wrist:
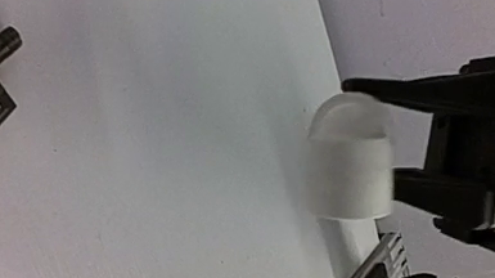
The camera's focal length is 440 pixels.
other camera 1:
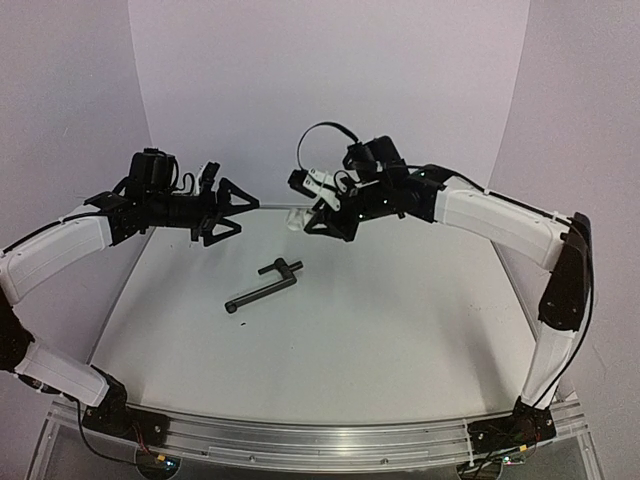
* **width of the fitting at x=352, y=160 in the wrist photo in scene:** 1.4 in.
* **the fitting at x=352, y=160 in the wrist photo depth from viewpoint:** 6.4 in.
